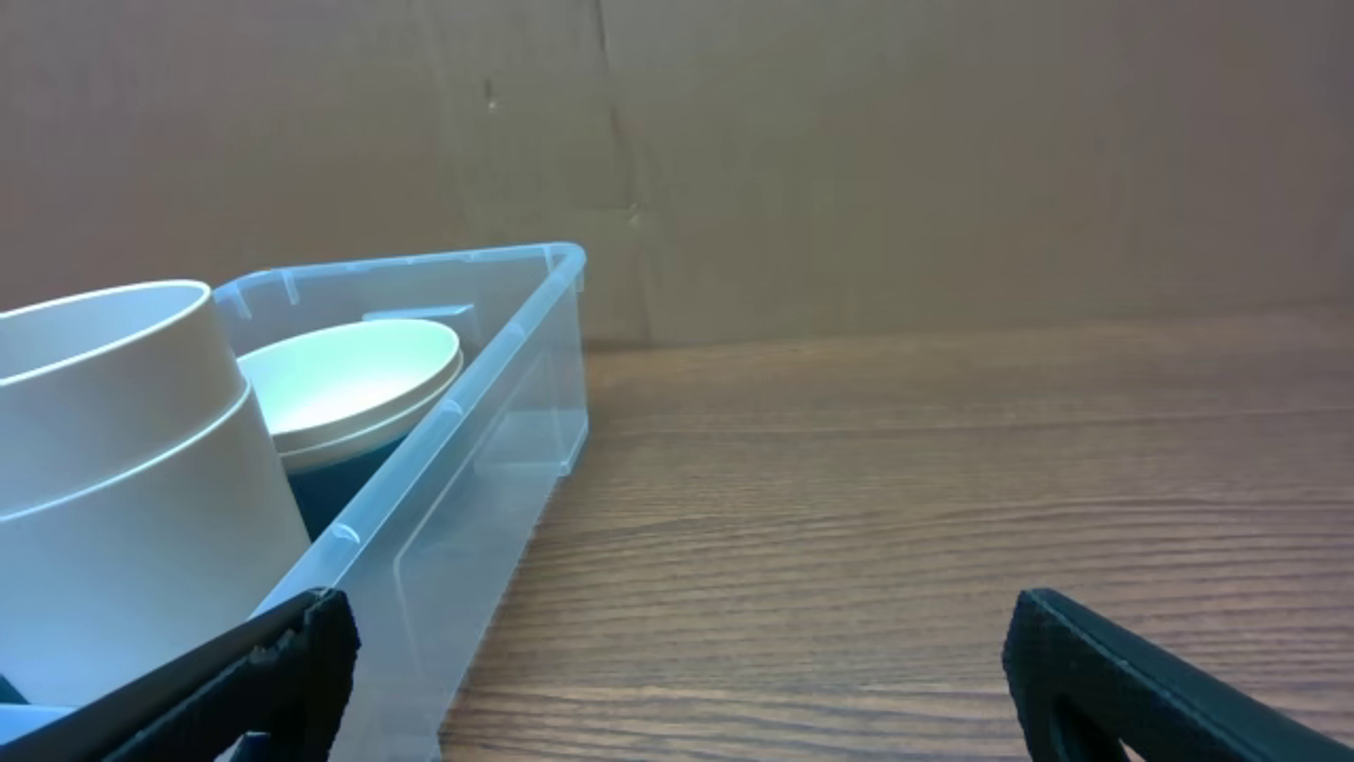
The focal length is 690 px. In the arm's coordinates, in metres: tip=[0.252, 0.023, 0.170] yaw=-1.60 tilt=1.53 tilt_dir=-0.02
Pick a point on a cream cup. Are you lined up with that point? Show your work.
Cream cup: pixel (127, 487)
Spot straight below the gripper: below the picture
Gap right in the picture ≈ -0.139 m
Gap up in the picture ≈ 0.070 m
Picture right, in the arm's axes = (cos(yaw), sin(yaw)) = (cos(-1.60), sin(-1.60)) = (-0.029, -1.000)
Picture up, in the arm's axes = (-sin(yaw), cos(yaw)) = (1.000, -0.029)
Move = gap right * picture right + gap up * picture up = -0.139 * (-0.029, -1.000) + 0.070 * (1.000, -0.029) = (0.074, 0.137) m
Goal = tip + move = (0.252, 0.023) + (0.074, 0.137) = (0.326, 0.160) m
Distance to move = sqrt(0.074^2 + 0.137^2) = 0.156 m
Lined up (within 0.02 m)? 0.156 >= 0.02, so no
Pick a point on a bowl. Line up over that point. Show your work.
Bowl: pixel (348, 382)
Spot straight below the gripper: below the picture
Gap right in the picture ≈ -0.237 m
Gap up in the picture ≈ 0.342 m
Picture right, in the arm's axes = (cos(yaw), sin(yaw)) = (cos(-1.60), sin(-1.60)) = (-0.029, -1.000)
Picture up, in the arm's axes = (-sin(yaw), cos(yaw)) = (1.000, -0.029)
Move = gap right * picture right + gap up * picture up = -0.237 * (-0.029, -1.000) + 0.342 * (1.000, -0.029) = (0.349, 0.227) m
Goal = tip + move = (0.252, 0.023) + (0.349, 0.227) = (0.601, 0.250) m
Distance to move = sqrt(0.349^2 + 0.227^2) = 0.416 m
Lined up to begin with (within 0.02 m)? 0.416 >= 0.02, so no
